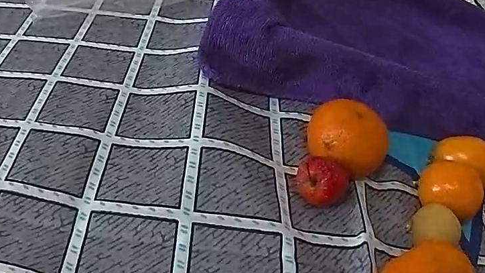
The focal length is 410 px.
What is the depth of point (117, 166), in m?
0.182
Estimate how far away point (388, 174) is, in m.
0.207
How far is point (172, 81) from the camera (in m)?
0.222
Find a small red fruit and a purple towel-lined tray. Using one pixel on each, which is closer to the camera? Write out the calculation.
Small red fruit: at (323, 180), depth ≈ 17.5 cm
Purple towel-lined tray: at (396, 51), depth ≈ 29.2 cm
Depths: 17.5 < 29.2
Closer: small red fruit
